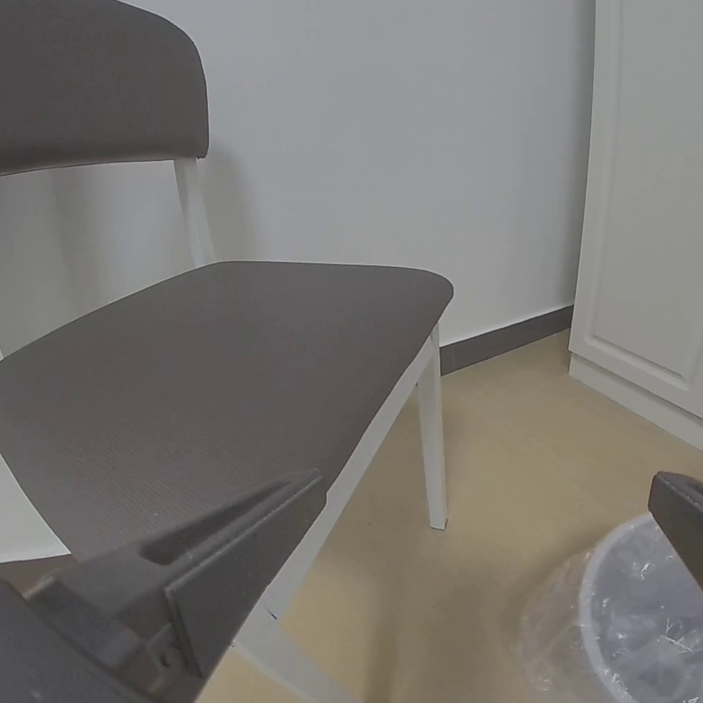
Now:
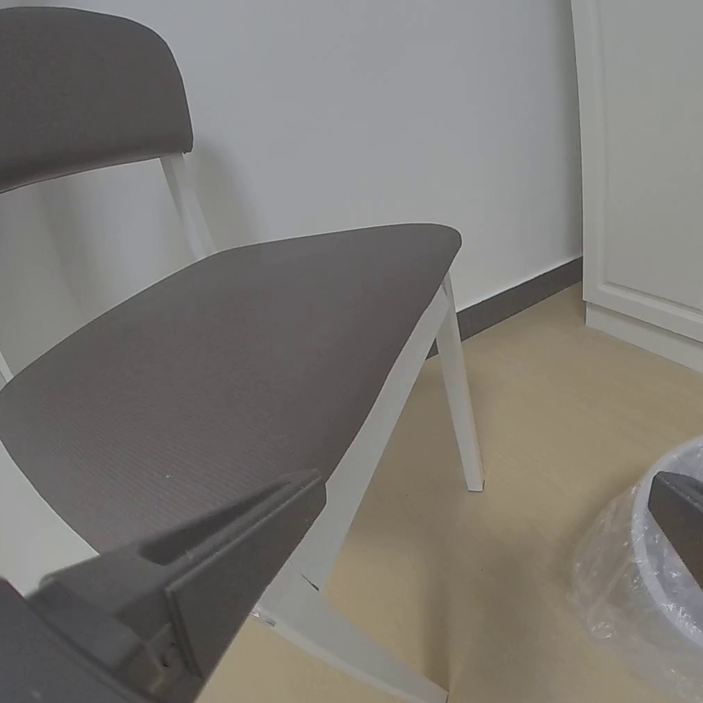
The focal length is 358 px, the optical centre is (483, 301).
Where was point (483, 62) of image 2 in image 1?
[501, 107]
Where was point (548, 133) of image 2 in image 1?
[555, 183]
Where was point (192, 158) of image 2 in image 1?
[205, 165]
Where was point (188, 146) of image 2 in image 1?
[203, 152]
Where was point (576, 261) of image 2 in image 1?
[566, 310]
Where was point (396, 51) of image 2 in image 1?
[417, 86]
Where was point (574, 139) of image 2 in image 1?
[580, 190]
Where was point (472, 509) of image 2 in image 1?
[431, 547]
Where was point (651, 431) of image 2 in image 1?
[618, 490]
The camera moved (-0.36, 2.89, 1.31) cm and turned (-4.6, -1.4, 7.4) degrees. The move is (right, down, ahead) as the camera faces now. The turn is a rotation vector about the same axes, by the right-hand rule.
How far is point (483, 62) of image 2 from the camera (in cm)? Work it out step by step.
In image 1: (501, 107)
Lens distortion: too large to triangulate
Depth by eye ≈ 77.1 cm
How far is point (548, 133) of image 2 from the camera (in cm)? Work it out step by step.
In image 1: (555, 183)
Lens distortion: too large to triangulate
Depth by eye ≈ 96.7 cm
